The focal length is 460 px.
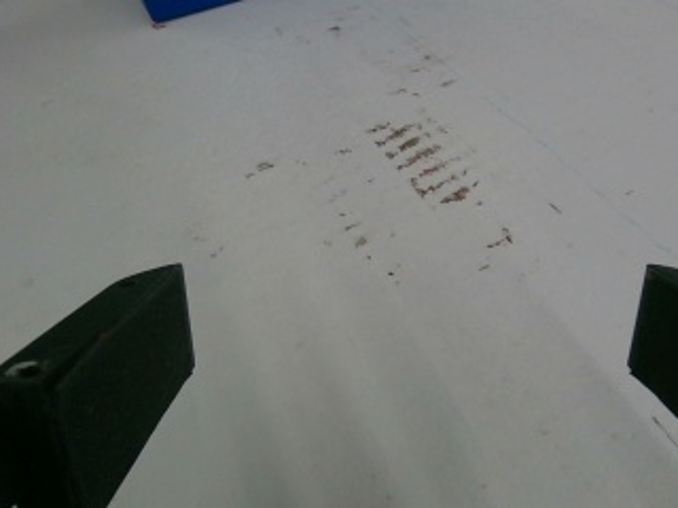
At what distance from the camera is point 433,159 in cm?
24.4

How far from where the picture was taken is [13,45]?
35.7 cm

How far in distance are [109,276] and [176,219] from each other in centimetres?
4.1

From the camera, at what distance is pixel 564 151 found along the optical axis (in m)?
0.239

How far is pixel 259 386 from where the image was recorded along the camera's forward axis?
180 millimetres

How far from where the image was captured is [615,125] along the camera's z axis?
247 mm

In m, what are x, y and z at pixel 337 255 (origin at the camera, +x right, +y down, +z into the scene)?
(0.000, 0.000, 0.213)

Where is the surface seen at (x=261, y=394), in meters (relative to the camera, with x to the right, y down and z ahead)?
(-0.029, 0.054, 0.178)

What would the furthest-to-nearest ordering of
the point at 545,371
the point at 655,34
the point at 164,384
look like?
the point at 655,34 > the point at 545,371 > the point at 164,384

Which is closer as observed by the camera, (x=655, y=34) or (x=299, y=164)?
(x=299, y=164)

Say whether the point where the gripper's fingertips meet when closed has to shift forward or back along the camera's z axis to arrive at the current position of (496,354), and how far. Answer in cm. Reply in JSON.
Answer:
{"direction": "forward", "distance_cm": 6.6}

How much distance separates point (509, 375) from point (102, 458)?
0.145m

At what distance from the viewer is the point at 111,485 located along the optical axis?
0.068m

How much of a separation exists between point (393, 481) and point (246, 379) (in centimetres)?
6.7

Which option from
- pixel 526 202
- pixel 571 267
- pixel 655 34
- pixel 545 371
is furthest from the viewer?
pixel 655 34

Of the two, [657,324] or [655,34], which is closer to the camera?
[657,324]

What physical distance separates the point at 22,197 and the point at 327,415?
0.207 meters

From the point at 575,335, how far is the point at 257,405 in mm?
128

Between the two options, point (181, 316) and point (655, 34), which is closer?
point (181, 316)

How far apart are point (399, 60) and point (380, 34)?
3.5 centimetres

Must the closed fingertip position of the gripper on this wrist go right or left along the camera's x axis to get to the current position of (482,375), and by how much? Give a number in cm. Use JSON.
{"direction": "right", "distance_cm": 3.9}

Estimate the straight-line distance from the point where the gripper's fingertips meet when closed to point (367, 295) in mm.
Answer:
88

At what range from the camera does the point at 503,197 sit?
0.224 metres

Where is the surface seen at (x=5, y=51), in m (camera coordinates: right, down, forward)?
(-0.244, -0.149, 0.352)

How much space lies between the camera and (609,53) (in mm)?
287

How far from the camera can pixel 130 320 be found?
74 millimetres

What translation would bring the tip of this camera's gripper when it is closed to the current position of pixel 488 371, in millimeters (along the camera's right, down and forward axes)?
(42, 39, 62)
